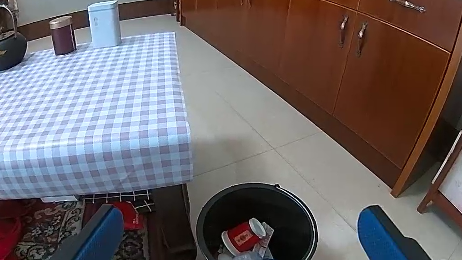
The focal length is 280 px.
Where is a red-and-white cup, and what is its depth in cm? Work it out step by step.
Location: (243, 236)
Endpoints: (225, 246), (264, 227)
Size in the image = √((264 - 225)² + (246 - 227)²) = 43 px
Actual size ≈ 9.6 cm
Depth = focal length · actual size / size in the image = 280 · 9.6 / 43 = 62.5 cm
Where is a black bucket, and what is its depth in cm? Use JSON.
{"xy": [294, 242], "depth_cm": 60.1}
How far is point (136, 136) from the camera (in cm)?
39.0
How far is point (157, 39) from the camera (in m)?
0.757
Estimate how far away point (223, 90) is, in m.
1.472
